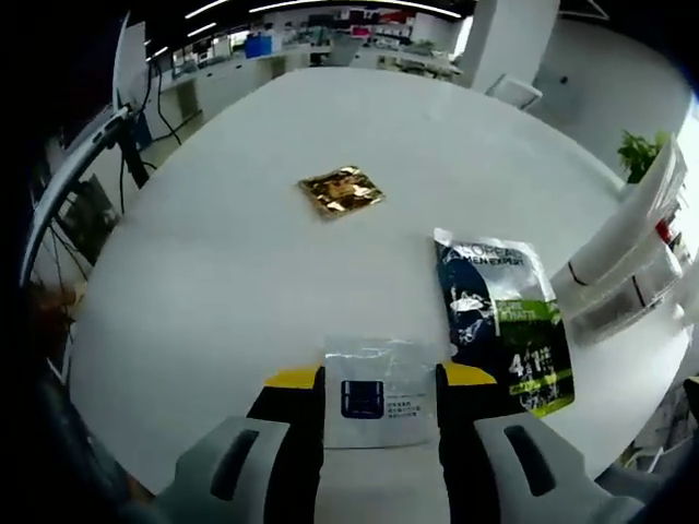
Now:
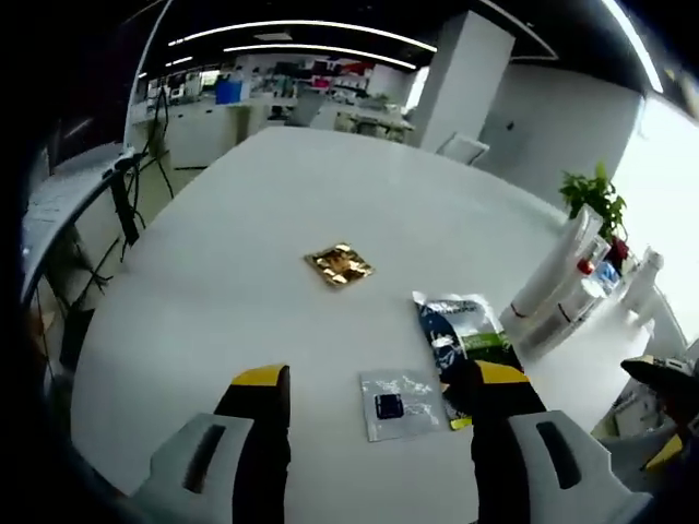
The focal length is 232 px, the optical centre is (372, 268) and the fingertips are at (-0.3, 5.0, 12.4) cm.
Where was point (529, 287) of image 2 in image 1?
[594, 245]
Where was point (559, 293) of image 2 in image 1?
[632, 259]
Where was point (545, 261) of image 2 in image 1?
[616, 215]
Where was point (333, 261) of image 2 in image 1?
[332, 186]
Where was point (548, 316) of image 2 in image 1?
[616, 289]
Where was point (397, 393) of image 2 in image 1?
[378, 380]
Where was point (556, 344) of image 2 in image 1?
[617, 331]
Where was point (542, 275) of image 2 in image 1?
[613, 231]
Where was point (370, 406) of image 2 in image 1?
[333, 393]
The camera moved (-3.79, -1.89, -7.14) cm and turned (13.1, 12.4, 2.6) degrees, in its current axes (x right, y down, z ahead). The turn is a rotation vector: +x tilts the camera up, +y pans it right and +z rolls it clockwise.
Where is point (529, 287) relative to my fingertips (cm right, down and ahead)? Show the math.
Same point in image 1: (594, 245)
Lens distortion: too large to triangulate
Depth by eye ≈ 22.6 cm
Right of the camera ≈ 18.4 cm
Down from the camera ≈ 2.3 cm
From the fingertips = (right, down, depth) - fingertips = (18.4, 2.3, 22.6) - (-0.3, 5.0, 12.4) = (18.7, -2.7, 10.2) cm
If I closed now, would that point be between the fingertips? no
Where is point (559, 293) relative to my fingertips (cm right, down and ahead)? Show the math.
Same point in image 1: (632, 259)
Lens distortion: too large to triangulate
Depth by eye ≈ 20.3 cm
Right of the camera ≈ 21.8 cm
Down from the camera ≈ 2.9 cm
From the fingertips = (right, down, depth) - fingertips = (21.8, 2.9, 20.3) - (-0.3, 5.0, 12.4) = (22.1, -2.1, 7.9) cm
If I closed now, would that point be between the fingertips? no
